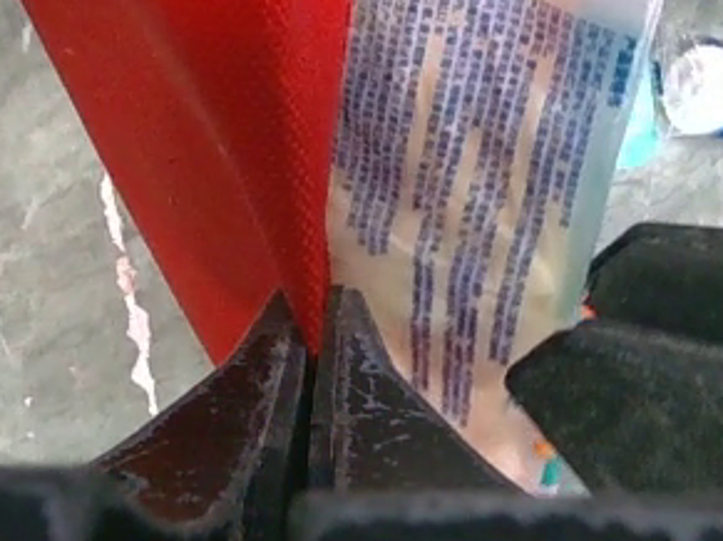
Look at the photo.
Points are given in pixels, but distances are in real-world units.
Question: Give an estimate of the distance between the point at 647,485 and the point at 11,229.
Answer: 7.1 inches.

Question: Give an estimate of the distance between the point at 383,291 and the point at 396,249.
Answer: 0.3 inches.

Question: Give an estimate of the distance between the point at 207,58 and the point at 78,430.
Answer: 7.2 inches.

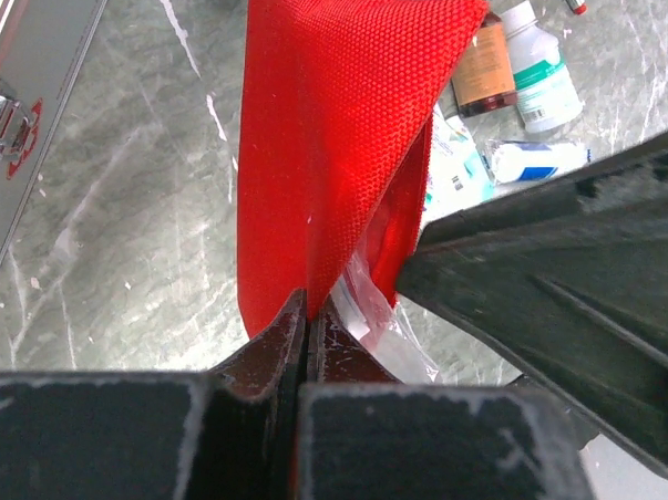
Question: Give an estimate of the distance between the point at 378,34 and the point at 398,7.
Answer: 0.3 inches.

Question: Give an estimate of the distance between the point at 347,471 and the point at 188,334.
Answer: 10.8 inches.

Question: Give an estimate of the distance between the point at 575,227 and the point at 434,175.
Answer: 10.5 inches.

